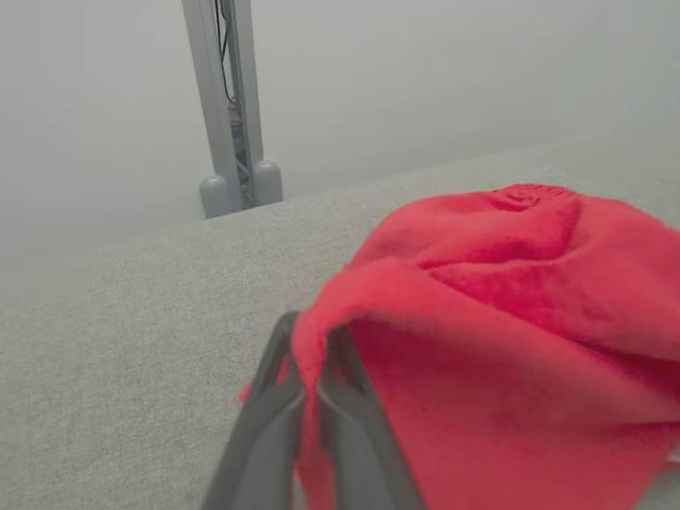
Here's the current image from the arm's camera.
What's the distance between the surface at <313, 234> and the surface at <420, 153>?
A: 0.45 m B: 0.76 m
A

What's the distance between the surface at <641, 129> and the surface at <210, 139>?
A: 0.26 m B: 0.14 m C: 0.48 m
C

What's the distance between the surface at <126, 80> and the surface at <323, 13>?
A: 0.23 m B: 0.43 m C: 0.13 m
A

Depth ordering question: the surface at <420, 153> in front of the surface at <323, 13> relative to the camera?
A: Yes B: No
B

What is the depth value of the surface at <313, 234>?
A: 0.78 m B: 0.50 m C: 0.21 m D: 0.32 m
D

